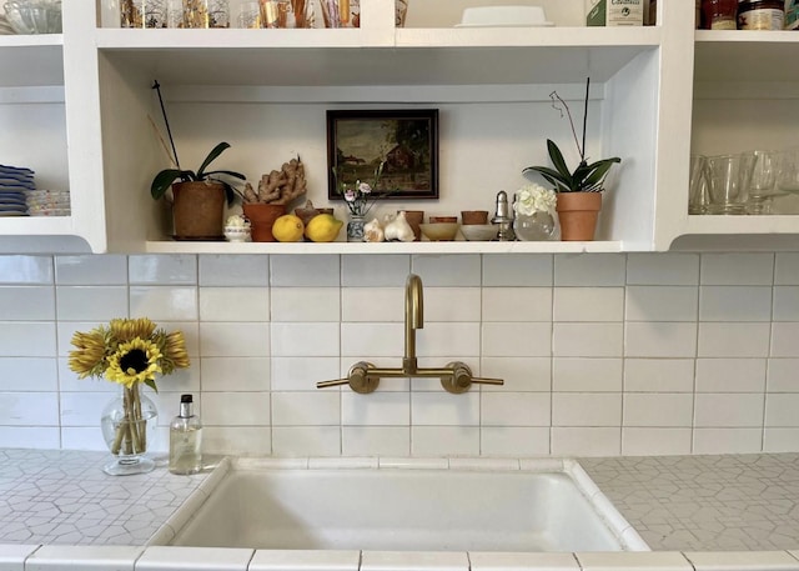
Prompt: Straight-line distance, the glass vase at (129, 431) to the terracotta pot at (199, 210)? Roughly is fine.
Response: About 0.5 metres

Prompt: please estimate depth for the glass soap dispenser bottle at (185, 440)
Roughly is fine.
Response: About 1.8 metres

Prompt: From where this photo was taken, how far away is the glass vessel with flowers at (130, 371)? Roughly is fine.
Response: About 1.7 metres

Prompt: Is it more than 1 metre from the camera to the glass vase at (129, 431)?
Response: Yes

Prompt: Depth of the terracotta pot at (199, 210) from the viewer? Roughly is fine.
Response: About 1.7 metres

